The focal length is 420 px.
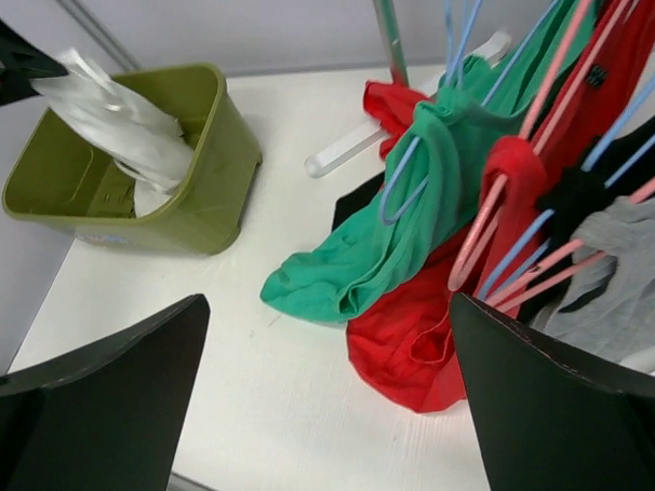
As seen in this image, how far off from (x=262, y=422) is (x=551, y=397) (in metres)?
0.53

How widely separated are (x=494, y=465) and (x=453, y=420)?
0.41 m

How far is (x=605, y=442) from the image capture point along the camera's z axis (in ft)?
0.21

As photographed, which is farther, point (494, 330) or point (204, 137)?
point (204, 137)

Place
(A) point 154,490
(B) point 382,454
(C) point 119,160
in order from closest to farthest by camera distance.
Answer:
(A) point 154,490, (B) point 382,454, (C) point 119,160

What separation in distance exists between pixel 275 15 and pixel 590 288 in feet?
2.22

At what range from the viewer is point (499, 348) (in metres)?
0.11

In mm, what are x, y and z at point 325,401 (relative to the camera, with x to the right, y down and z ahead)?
(-2, 201, 535)

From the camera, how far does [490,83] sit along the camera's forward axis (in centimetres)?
53.2

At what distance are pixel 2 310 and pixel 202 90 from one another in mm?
562

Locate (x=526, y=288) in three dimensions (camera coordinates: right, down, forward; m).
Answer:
(0.109, 0.024, 0.229)

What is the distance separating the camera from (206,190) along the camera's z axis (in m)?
0.59

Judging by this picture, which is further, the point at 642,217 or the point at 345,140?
the point at 345,140

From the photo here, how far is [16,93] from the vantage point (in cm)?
52.8

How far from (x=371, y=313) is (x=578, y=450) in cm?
46.7

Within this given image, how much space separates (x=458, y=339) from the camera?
0.466ft

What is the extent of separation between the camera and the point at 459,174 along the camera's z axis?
0.940 feet

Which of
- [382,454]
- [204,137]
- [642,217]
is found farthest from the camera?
[204,137]

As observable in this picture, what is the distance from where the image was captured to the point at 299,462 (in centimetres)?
51.4

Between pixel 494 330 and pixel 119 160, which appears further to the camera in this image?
pixel 119 160

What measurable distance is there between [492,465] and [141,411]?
92 millimetres

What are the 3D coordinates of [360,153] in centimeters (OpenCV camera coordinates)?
(5.3, -14.8, 68.2)

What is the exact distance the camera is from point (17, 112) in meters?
0.78
